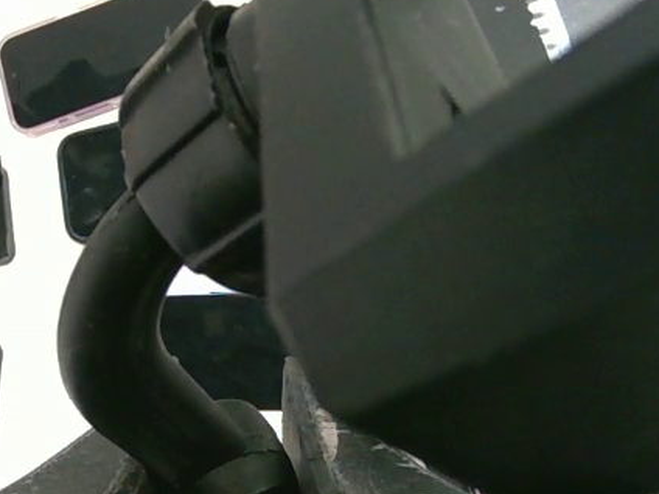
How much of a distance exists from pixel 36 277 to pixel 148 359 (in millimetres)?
374

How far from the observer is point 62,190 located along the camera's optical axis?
0.422 metres

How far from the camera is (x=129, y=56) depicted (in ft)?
1.443

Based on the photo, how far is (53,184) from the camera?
1.409ft

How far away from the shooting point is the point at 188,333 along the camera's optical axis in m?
0.394

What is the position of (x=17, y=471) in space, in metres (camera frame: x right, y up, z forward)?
(-0.195, -0.141, 0.391)

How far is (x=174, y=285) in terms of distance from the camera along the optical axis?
0.407 m

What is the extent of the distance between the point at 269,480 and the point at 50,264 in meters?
0.368

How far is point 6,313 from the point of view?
41.3 centimetres

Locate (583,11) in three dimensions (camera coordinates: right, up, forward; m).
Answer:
(0.149, 0.139, 0.430)

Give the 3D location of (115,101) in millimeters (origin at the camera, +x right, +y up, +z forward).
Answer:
(-142, 96, 436)

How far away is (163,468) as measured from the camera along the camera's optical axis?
8.9 cm

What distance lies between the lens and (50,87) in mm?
439

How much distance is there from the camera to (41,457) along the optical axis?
1.285 ft
